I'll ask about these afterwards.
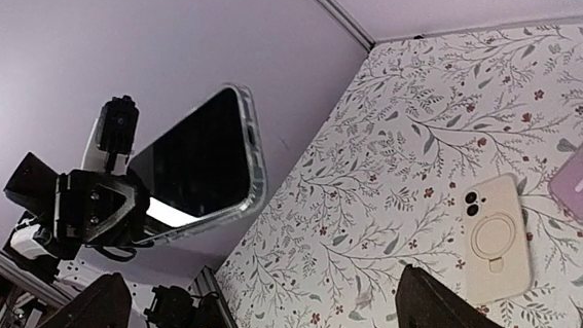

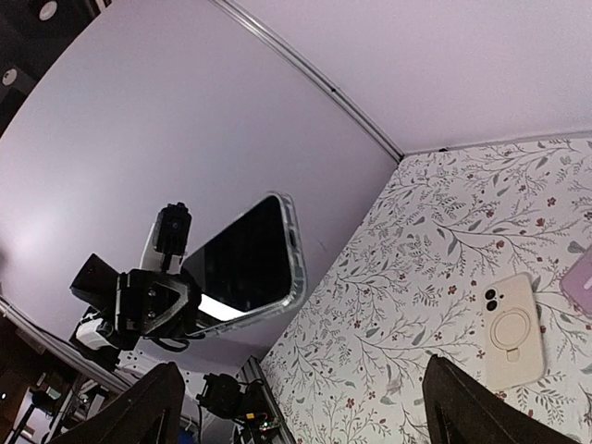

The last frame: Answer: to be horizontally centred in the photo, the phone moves left.
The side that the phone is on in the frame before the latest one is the right.
